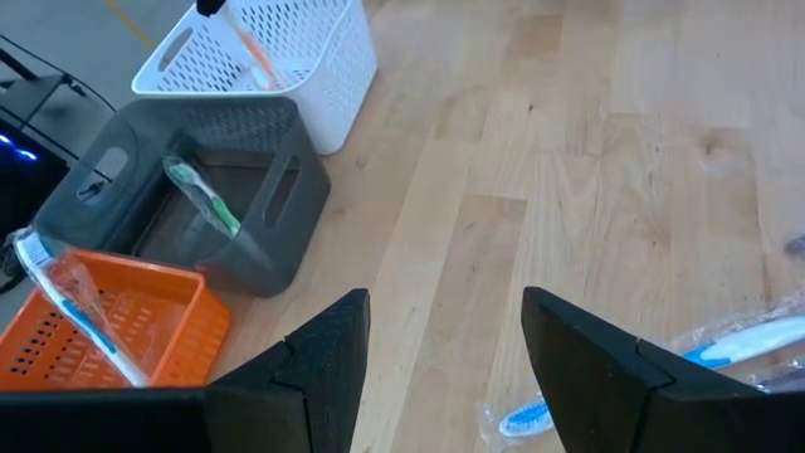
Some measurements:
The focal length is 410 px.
the blue-accented brush at pixel (73, 306) forward separation from fingertips along the approach axis:
16.4 cm
TCP lateral offset to the blue-accented brush at pixel (73, 306):
left: 25.7 cm
EE-frame vertical error the blue-accented brush at pixel (73, 306):
down: 9.9 cm
the green brush at pixel (219, 212) lateral offset relative to the gripper:
left: 17.4 cm
tool tip to the green brush at pixel (219, 212) along axis:
24.2 cm
